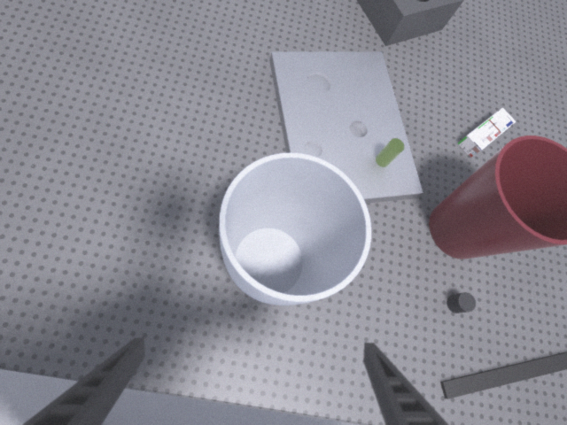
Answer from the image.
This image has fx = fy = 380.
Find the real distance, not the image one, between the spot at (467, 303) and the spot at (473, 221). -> 0.078 m.
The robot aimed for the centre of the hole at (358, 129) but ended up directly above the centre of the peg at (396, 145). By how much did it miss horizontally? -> 0.039 m.
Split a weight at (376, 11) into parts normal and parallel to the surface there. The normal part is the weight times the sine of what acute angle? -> 0 deg.
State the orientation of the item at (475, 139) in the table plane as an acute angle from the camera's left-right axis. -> 39 deg.
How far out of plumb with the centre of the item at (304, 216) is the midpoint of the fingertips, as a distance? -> 0.075 m.
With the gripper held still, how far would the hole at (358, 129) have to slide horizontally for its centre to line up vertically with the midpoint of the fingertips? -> 0.230 m.
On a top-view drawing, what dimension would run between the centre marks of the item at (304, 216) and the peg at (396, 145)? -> 0.146 m.
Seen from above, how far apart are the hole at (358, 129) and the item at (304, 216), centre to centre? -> 0.156 m.
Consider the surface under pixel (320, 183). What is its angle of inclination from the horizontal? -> 87 deg.
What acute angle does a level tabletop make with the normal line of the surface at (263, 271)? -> 90 deg.
